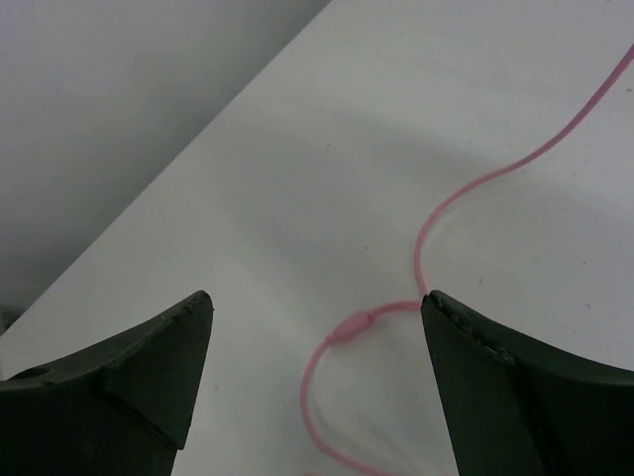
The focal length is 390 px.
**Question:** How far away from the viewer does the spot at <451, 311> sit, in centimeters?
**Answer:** 12 cm

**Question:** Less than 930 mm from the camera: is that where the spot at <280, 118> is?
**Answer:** yes

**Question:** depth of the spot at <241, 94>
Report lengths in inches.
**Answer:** 19 in

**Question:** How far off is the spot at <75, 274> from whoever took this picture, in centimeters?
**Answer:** 43 cm

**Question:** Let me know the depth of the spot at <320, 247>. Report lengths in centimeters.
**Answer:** 32 cm

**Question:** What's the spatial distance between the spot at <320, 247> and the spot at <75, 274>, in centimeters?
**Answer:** 29 cm

